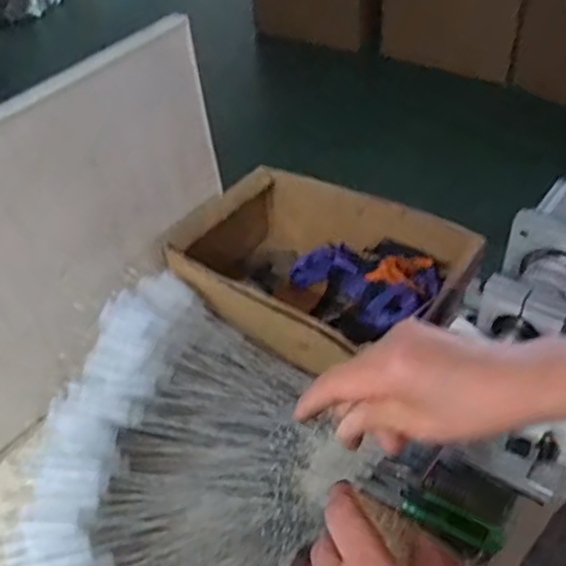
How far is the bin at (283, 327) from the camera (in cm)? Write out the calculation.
Edge pixels: (181, 220), (439, 318)
Physical size: about 29.2 cm
Size in the image = sqrt((439 - 181)^2 + (318 - 220)^2) = 276 px
Focal length: about 630 px
Depth = focal length * physical size / size in the image = 630 * 29.2 / 276 = 66.7 cm
